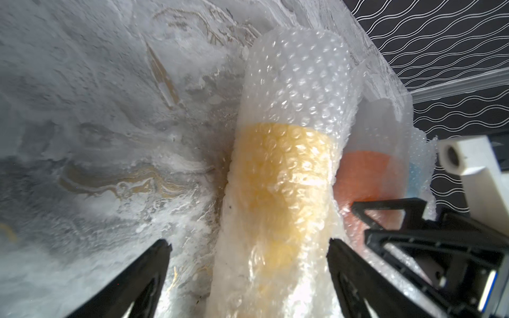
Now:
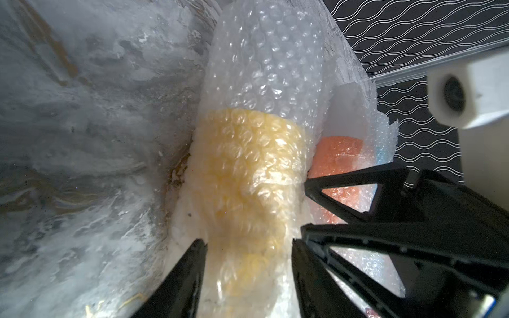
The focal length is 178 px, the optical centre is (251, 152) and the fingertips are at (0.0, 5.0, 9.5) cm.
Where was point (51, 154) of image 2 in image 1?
[162, 156]
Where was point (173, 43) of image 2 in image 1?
[236, 74]
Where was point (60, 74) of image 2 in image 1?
[169, 102]
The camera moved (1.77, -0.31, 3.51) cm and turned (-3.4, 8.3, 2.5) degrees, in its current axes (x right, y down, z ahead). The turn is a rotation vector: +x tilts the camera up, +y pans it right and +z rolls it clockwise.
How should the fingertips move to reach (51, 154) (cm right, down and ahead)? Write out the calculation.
In image 1: (162, 156)
Lens distortion: small
Corrected for the turn = (162, 156) rotated by (3.4, -8.3, -2.5) degrees = (127, 150)
Disparity in x = 127 − 51 = 76 px
Pixels from centre = 127 − 251 = -124 px
Depth = (focal length × move right − pixels from centre × move ahead) / disparity = (178 × 1.77 − (-124) × 3.51) / 76 = (315.06 − (-435.24)) / 76 = 750.3 / 76 = 9.9 cm
Right of the camera = (x − centre x) × depth / focal length = (51 − 251) × 9.9 / 178 = -11.1 cm
Down from the camera = (y − centre y) × depth / focal length = (154 − 152) × 9.9 / 178 = 0.1 cm
From the fingertips = (right, down, depth) − fingertips = (-11.1, 0.1, 9.9) − (0.0, 5.0, 9.5) = (-11.1, -4.9, 0.4) cm
Would the fingertips close on that exact spot? no
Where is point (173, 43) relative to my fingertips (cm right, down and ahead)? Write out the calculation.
In image 1: (236, 74)
Lens distortion: small
Corrected for the turn = (236, 74) rotated by (3.4, -8.3, -2.5) degrees = (205, 60)
Disparity in x = 205 − 173 = 32 px
Pixels from centre = 205 − 251 = -46 px
Depth = (focal length × move right − pixels from centre × move ahead) / disparity = (178 × 1.77 − (-46) × 3.51) / 32 = (315.06 − (-161.46)) / 32 = 476.52 / 32 = 14.9 cm
Right of the camera ≈ -6.5 cm
Down from the camera ≈ -8.6 cm
From the fingertips = (right, down, depth) − fingertips = (-6.5, -8.6, 14.9) − (0.0, 5.0, 9.5) = (-6.5, -13.6, 5.4) cm
Would the fingertips close on that exact spot? no
